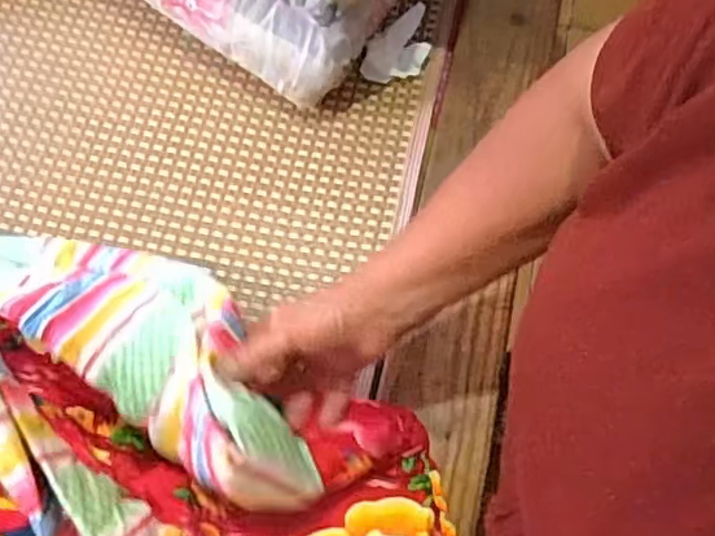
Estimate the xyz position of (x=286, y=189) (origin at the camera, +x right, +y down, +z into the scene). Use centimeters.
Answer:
(-7.0, -8.0, 71.9)

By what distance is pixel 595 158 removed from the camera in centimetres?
38.8

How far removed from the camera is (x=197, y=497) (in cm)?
53.8

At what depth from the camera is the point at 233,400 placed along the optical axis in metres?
0.454

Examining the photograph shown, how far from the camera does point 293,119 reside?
74.1 centimetres

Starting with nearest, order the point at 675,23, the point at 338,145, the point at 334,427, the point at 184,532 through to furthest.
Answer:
the point at 675,23 → the point at 184,532 → the point at 334,427 → the point at 338,145

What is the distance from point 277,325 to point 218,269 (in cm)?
21.9

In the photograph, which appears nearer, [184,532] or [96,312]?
[184,532]

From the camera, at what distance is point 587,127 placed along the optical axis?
15.02 inches

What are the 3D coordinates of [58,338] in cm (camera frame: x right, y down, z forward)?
(-22.3, 5.1, 55.3)

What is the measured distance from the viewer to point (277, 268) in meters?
0.694

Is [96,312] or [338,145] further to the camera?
[338,145]

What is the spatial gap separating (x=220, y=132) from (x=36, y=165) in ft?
0.599

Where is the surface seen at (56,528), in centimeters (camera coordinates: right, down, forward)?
(-18.0, 15.4, 45.4)

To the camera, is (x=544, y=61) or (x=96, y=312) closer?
(x=96, y=312)

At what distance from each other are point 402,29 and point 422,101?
0.080 meters

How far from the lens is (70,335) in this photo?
1.802 ft

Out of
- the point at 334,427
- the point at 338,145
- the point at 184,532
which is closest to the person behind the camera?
the point at 184,532

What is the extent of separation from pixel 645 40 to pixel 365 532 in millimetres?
383

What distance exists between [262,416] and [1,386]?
16.5cm

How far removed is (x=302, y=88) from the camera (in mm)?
692

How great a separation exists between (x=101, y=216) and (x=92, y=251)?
0.050 metres

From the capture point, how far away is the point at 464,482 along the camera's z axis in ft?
2.064
